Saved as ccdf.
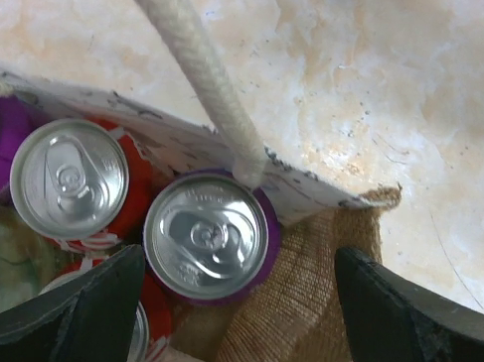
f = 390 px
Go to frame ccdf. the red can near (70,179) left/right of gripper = left
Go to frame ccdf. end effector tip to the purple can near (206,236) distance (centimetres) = 2.4
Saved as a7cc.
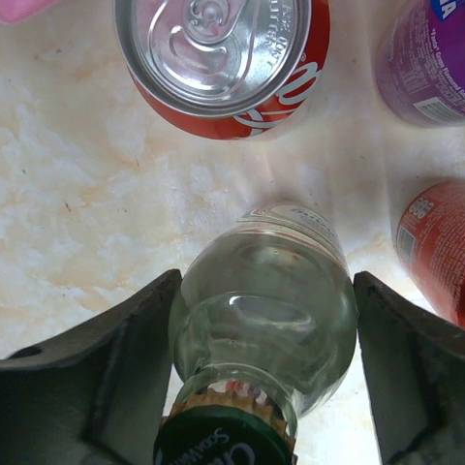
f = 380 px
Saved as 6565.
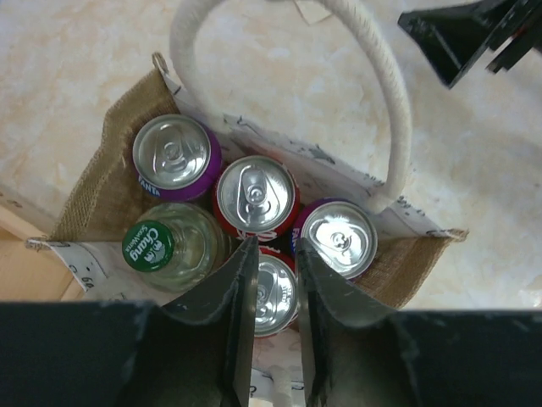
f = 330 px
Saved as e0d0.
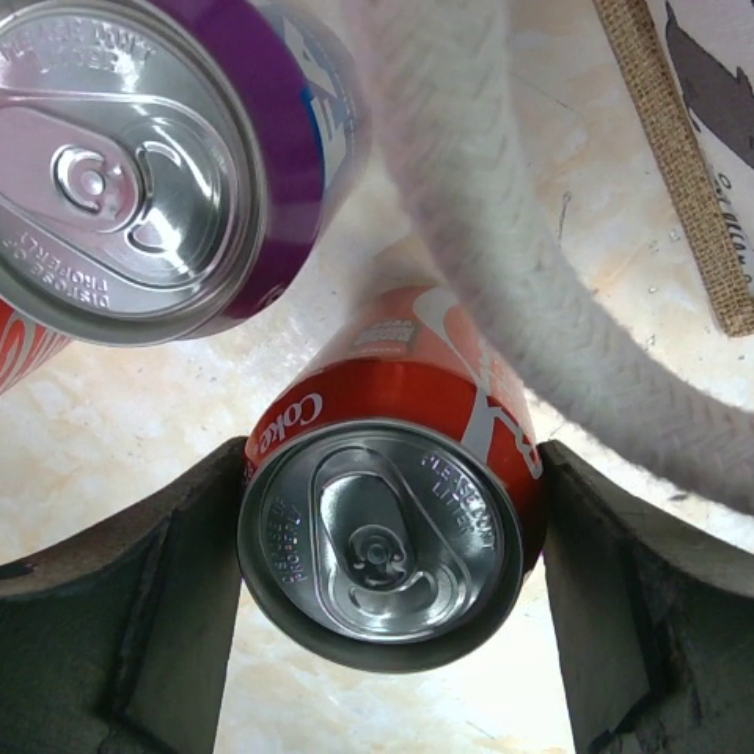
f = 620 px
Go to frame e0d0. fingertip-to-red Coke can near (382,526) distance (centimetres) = 3.6
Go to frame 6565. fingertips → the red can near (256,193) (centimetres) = 8.4
